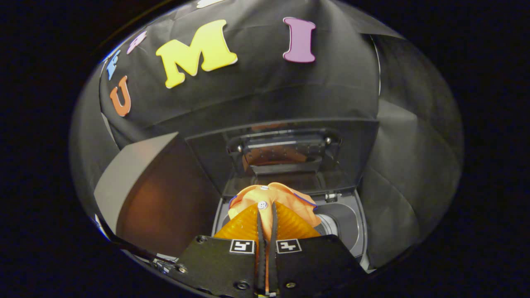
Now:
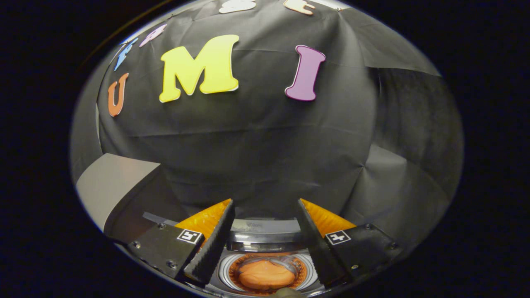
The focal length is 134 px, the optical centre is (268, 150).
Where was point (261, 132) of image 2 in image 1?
[269, 96]
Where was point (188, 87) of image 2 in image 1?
[191, 69]
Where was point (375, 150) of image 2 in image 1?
[384, 104]
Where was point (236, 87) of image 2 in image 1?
[235, 59]
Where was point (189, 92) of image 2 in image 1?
[193, 73]
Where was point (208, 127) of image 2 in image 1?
[218, 99]
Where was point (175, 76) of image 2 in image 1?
[176, 63]
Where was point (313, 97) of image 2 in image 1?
[312, 58]
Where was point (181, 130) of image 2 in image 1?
[194, 108]
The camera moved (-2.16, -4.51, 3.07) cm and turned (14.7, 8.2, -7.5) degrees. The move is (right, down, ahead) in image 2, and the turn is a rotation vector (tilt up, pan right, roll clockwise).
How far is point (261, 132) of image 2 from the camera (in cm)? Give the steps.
Match in image 1: (269, 96)
Lens distortion: too large to triangulate
Depth ~ 57.3 cm
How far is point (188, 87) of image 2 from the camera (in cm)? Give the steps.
Match in image 1: (191, 69)
Lens distortion: too large to triangulate
Depth ~ 39.3 cm
